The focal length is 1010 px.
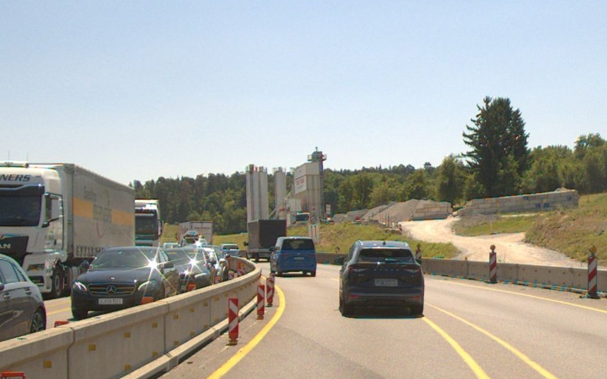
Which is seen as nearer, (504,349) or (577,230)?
(504,349)

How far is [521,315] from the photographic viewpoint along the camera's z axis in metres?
21.5

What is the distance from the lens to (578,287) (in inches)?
1250

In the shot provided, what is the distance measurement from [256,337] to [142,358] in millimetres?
5407

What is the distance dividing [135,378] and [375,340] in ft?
20.6

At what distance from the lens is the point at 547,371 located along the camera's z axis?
12049 mm

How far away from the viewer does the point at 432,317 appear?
21255 mm

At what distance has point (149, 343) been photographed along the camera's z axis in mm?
11804

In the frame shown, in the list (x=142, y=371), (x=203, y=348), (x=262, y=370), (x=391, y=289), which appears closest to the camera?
(x=142, y=371)

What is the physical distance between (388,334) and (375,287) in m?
3.80

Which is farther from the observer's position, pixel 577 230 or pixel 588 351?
pixel 577 230

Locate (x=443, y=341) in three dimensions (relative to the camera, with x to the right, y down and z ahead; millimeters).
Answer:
(2231, 2321, 15891)

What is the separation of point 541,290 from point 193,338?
2025cm

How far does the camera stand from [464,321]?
20134 mm

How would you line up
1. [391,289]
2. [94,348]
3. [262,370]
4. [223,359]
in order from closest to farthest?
[94,348] < [262,370] < [223,359] < [391,289]

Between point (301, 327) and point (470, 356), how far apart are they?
569 cm

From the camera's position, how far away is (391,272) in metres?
21.0

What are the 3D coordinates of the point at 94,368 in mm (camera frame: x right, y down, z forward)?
(-1902, 1571, 9473)

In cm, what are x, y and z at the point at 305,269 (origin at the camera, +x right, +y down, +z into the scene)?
(11, 365, 4844)

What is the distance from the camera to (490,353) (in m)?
14.2

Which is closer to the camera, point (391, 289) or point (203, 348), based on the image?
point (203, 348)

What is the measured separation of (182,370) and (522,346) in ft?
17.6

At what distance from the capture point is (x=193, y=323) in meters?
14.7
